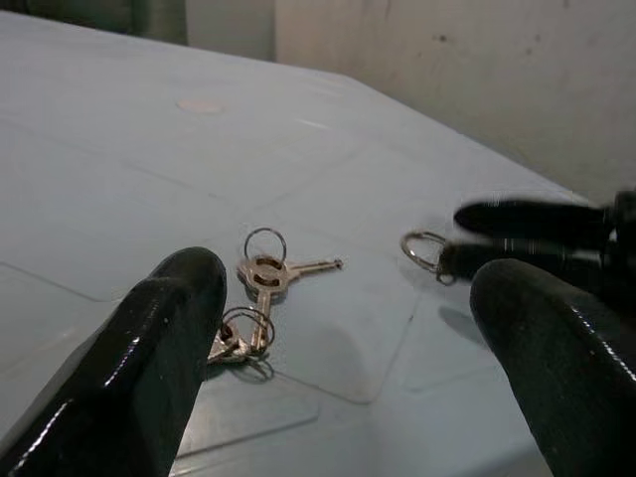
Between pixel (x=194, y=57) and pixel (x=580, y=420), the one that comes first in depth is pixel (x=580, y=420).
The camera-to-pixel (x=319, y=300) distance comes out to 20.1 centimeters.
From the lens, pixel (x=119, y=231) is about 21.1 centimeters away.
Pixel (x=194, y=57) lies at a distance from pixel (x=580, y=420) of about 70.6 centimeters.
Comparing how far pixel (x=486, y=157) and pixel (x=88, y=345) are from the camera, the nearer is pixel (x=88, y=345).
